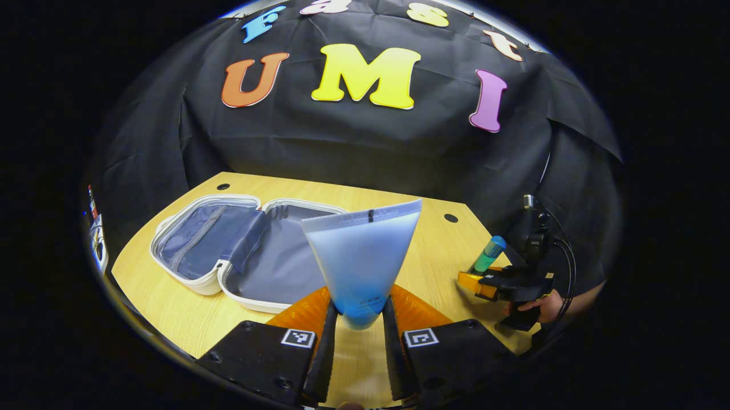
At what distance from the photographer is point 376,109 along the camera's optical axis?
19.56 inches

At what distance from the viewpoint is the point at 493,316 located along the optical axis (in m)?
0.235

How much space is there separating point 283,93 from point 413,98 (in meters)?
0.442

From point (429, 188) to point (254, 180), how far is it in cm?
67.4

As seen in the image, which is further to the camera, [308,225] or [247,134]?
[247,134]

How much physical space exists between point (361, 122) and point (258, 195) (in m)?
0.426

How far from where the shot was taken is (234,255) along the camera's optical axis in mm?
223

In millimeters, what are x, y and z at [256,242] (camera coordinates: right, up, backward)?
(-201, -75, -291)

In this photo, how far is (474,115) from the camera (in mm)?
477

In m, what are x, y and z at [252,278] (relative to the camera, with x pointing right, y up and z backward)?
(-0.191, -0.138, -0.243)

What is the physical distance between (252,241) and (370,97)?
0.551 m

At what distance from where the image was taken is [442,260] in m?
0.383

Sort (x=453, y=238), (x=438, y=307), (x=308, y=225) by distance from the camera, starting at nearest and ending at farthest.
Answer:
1. (x=308, y=225)
2. (x=438, y=307)
3. (x=453, y=238)

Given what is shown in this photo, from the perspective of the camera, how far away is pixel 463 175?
0.623m

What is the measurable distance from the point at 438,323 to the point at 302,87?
0.694m

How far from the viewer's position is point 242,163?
601 millimetres

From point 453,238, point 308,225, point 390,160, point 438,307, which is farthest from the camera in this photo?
point 390,160

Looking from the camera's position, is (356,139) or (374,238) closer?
(374,238)

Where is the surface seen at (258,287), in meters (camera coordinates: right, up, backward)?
(-0.173, -0.151, -0.232)

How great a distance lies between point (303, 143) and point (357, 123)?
0.200m

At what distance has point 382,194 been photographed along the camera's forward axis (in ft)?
2.123

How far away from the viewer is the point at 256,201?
0.370 meters

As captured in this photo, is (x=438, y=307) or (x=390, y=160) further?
(x=390, y=160)
